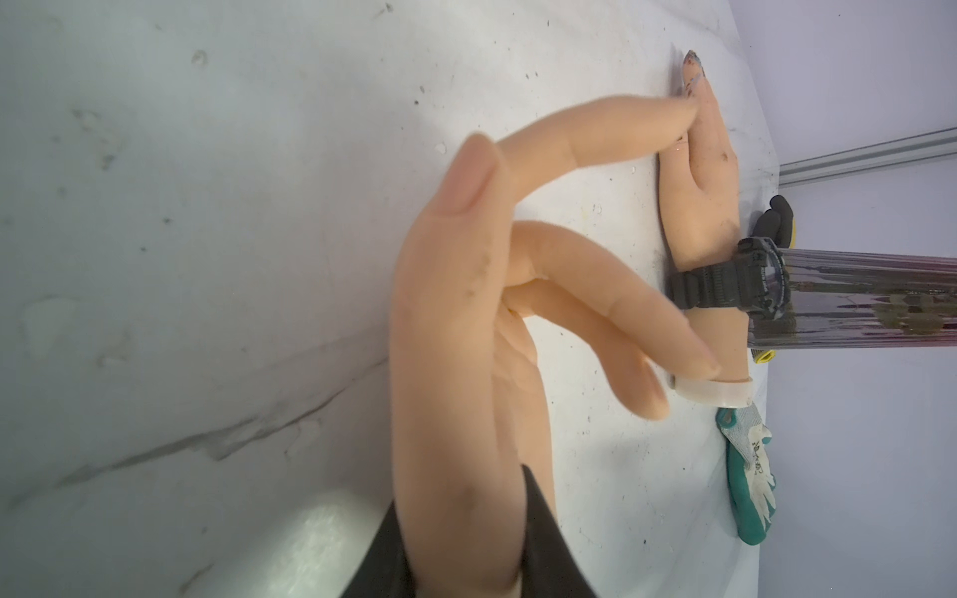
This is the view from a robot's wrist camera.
Does the black watch lie closer than 20 inches to the tips of the claw? True or false?

True.

